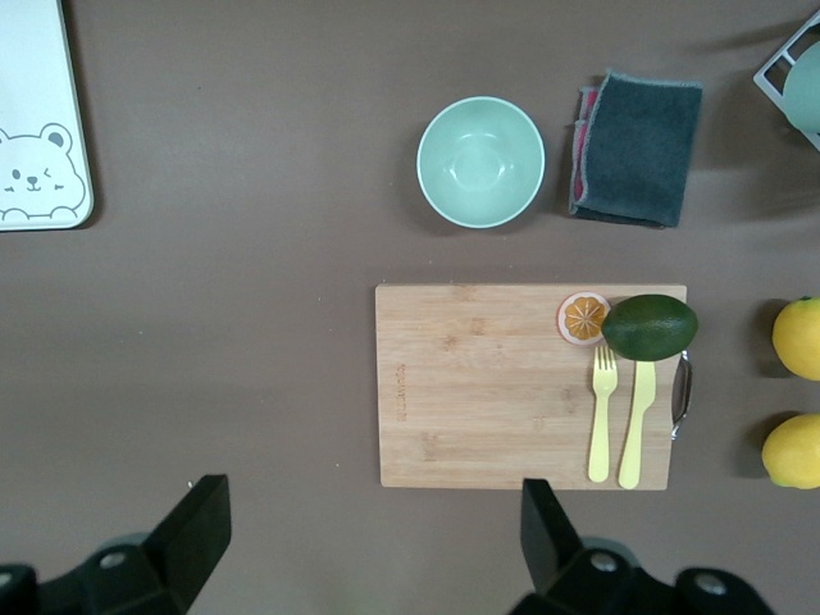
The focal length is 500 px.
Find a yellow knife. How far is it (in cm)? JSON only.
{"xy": [645, 370], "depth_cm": 53.3}
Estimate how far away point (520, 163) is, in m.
0.489
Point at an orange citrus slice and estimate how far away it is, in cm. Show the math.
Location: (582, 313)
Endpoints: (574, 344), (589, 292)
Size in the image = √((589 - 574)² + (344 - 292)²) = 54 px
Physical size ≈ 5.7 cm
Depth = focal length × physical size / size in the image = 500 × 5.7 / 54 = 52.8 cm
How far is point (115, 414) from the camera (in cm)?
59.8
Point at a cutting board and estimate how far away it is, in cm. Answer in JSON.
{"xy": [488, 400], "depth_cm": 55.3}
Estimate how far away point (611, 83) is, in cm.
48.0
